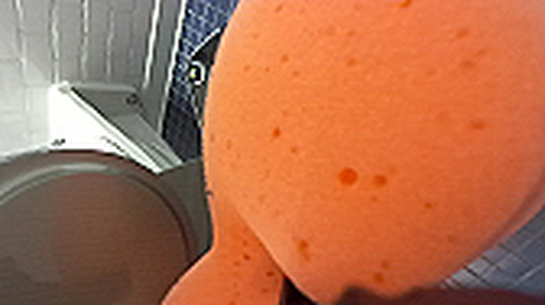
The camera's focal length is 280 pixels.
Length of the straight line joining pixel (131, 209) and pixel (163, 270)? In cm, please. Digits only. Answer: 4.5
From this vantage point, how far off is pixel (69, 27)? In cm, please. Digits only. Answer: 81.9
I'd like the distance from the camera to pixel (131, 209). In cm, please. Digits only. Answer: 15.8
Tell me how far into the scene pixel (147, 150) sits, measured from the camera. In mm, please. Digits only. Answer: 793
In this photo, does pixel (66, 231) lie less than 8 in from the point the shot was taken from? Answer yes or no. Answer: Yes
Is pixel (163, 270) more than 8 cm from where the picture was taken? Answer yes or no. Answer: Yes
